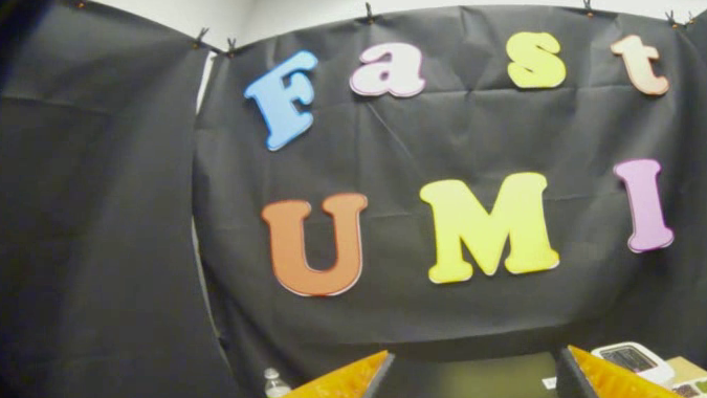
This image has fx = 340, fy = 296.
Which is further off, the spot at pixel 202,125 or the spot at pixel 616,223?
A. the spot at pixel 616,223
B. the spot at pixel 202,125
B
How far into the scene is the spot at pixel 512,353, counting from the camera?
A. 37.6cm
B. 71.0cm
B
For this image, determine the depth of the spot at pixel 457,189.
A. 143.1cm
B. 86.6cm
B
